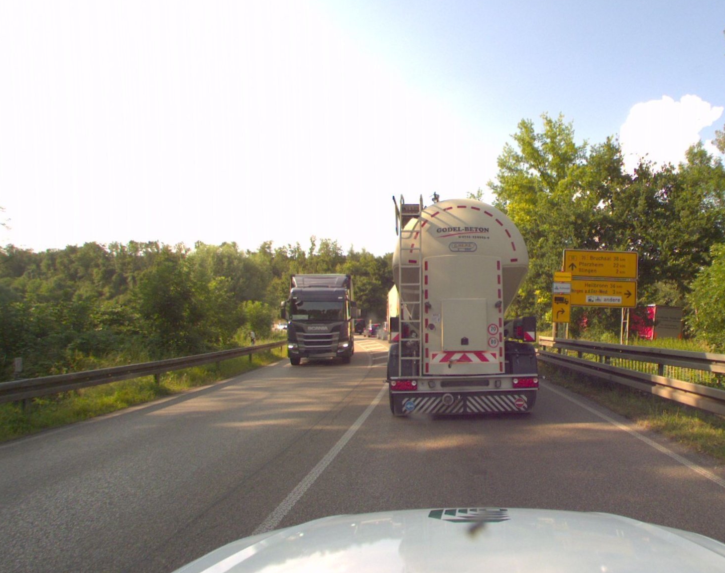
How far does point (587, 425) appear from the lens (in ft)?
22.1

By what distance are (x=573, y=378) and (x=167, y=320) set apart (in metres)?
14.9

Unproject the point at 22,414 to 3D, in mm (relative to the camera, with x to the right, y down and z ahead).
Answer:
(-5457, 2143, 9229)

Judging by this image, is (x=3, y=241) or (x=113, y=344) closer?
(x=113, y=344)

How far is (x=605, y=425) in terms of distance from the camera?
21.7 feet

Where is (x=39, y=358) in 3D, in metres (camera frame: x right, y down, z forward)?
(-10.05, 2.37, 17.97)

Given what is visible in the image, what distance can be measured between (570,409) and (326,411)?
4.42 m

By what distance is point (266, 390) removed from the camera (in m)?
12.6

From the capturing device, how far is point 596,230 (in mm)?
24287

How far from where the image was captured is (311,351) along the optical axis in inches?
800

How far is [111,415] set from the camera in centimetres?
992

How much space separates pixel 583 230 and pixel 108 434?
20418 mm

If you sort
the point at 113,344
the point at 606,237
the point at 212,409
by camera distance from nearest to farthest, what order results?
the point at 212,409
the point at 113,344
the point at 606,237

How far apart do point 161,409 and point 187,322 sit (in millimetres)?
10430

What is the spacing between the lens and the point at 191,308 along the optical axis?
20760 mm

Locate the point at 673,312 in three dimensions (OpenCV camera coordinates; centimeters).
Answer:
(2618, 202, 3616)

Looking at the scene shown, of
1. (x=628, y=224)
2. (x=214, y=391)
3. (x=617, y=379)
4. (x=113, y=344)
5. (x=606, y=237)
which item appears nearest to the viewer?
(x=617, y=379)

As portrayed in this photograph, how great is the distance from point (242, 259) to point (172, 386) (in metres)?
39.2

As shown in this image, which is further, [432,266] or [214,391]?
[214,391]

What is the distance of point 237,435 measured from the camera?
285 inches

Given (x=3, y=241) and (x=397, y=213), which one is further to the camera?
(x=3, y=241)

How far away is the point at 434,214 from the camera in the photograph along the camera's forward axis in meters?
8.38

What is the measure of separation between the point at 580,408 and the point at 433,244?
13.1 feet
